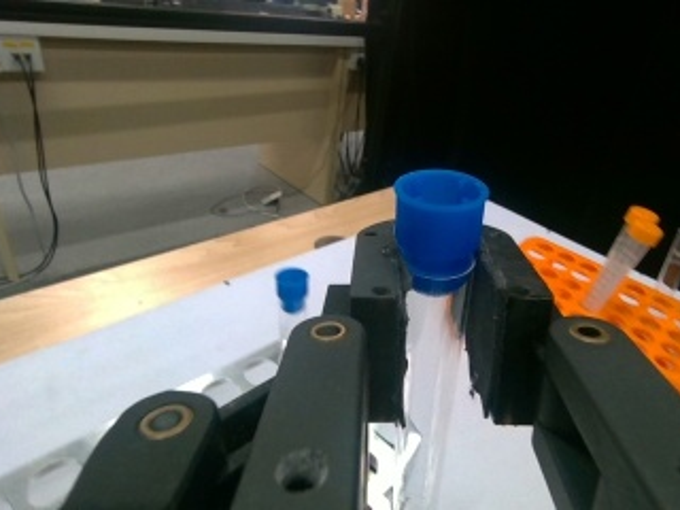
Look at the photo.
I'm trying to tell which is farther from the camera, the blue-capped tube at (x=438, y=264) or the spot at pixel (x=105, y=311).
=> spot at pixel (x=105, y=311)
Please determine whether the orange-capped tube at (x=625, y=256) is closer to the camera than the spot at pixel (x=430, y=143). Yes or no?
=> Yes.
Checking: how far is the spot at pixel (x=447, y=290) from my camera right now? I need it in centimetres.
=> 9.4
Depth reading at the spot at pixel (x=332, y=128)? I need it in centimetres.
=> 188.3
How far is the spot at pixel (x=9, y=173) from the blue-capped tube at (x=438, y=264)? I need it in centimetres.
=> 155.0
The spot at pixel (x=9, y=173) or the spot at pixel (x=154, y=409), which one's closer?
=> spot at pixel (x=154, y=409)
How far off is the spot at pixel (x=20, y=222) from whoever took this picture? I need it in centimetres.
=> 152.2
